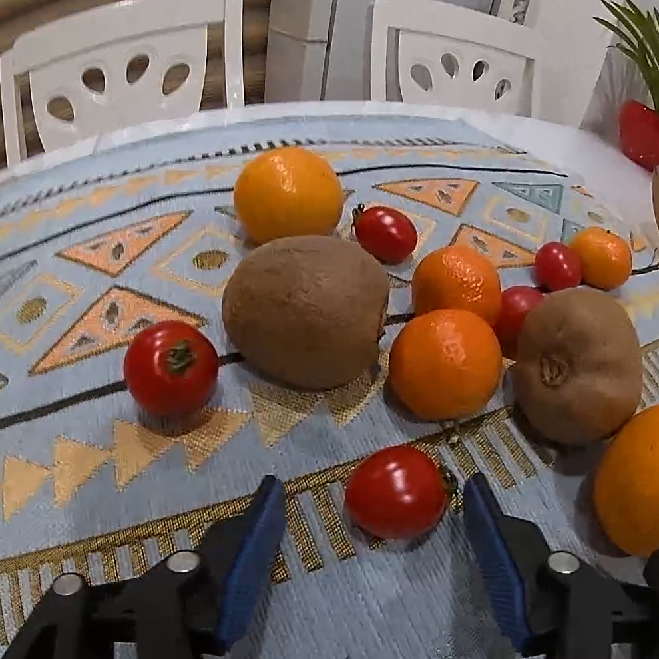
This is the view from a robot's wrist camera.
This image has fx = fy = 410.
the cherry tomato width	1 inch
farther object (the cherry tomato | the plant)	the plant
